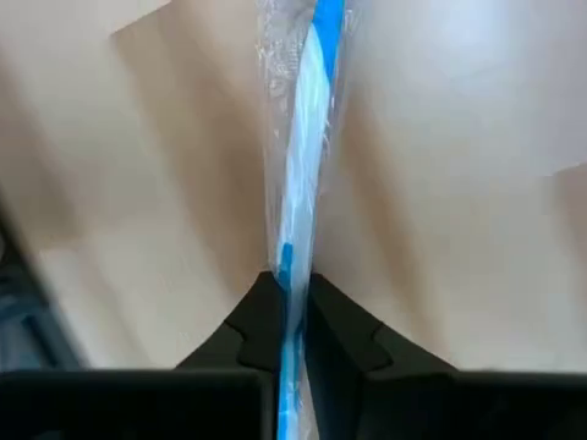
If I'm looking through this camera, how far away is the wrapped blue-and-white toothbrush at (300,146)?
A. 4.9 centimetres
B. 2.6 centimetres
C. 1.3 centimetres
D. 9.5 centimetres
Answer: D
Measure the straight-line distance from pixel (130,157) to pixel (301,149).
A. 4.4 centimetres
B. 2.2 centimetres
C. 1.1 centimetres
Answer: A
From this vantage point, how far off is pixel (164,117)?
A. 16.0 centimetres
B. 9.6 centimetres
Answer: B
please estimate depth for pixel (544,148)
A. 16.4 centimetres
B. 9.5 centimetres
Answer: B
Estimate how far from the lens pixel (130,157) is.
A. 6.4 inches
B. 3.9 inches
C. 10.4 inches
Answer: B
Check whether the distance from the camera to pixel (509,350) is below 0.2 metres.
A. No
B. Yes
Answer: B
